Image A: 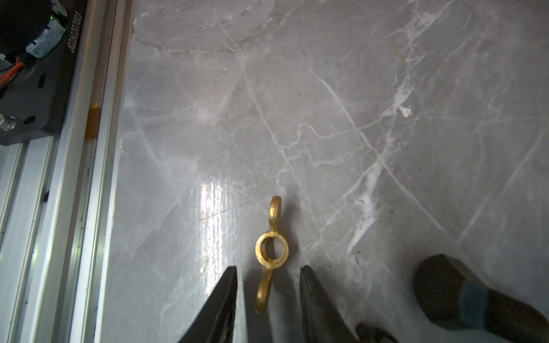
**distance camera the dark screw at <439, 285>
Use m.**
0.080 meters

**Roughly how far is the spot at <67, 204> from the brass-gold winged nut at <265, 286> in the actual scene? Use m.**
0.163 meters

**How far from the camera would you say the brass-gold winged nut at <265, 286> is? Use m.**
0.092 meters

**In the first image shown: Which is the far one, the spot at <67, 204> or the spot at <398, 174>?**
the spot at <67, 204>

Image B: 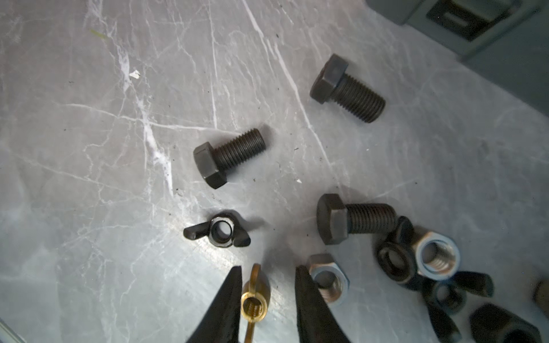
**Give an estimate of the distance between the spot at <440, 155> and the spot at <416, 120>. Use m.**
0.025 meters

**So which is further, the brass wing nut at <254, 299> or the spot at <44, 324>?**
the spot at <44, 324>

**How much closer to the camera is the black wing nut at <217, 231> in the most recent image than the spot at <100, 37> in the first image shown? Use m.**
0.071 meters

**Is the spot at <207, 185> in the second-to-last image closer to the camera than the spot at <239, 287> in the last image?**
nope

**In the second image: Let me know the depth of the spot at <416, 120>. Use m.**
0.120 meters

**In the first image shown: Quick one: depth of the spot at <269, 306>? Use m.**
0.101 meters

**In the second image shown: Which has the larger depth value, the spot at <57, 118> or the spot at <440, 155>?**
the spot at <57, 118>

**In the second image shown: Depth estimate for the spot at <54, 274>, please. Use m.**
0.139 meters

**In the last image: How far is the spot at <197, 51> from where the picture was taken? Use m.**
0.135 meters

